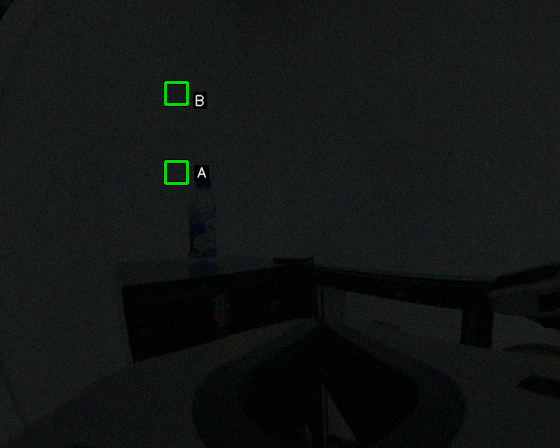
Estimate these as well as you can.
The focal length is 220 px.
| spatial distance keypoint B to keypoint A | 30.1 cm. |
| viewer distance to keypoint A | 75.5 cm. |
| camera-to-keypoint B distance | 73.5 cm. |
